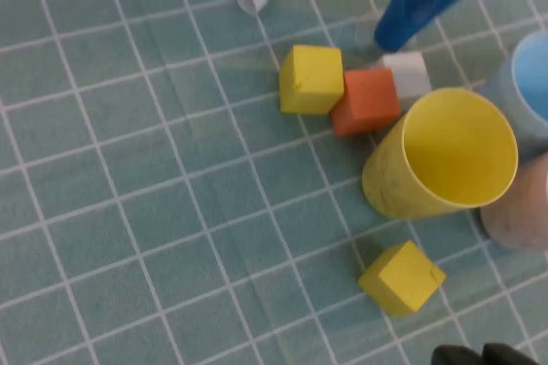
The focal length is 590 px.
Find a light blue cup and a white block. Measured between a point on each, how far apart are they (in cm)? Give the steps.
Light blue cup: pixel (510, 88), depth ≈ 37.7 cm
White block: pixel (411, 78), depth ≈ 42.9 cm
Offset across the image ≈ 5.3 cm
Depth offset = 42.9 − 37.7 = 5.2 cm
Distance = √(offset across the image² + depth offset²) = √(5.3² + 5.2²) = 7.4 cm
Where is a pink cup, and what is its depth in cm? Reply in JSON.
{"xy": [524, 219], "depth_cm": 39.2}
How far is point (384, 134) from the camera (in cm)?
44.8
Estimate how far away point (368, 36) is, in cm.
46.6
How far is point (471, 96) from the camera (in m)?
0.366
